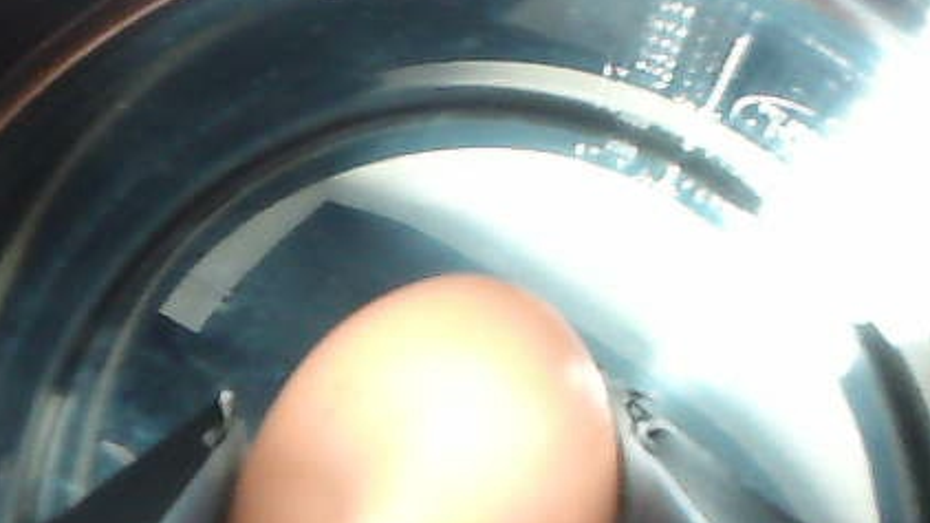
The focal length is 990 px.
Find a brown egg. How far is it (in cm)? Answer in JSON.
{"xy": [424, 508], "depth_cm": 9.7}
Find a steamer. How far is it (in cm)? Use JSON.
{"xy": [362, 36], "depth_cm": 15.6}
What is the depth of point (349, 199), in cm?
17.4
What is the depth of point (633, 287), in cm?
17.6
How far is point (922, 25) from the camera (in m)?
0.128
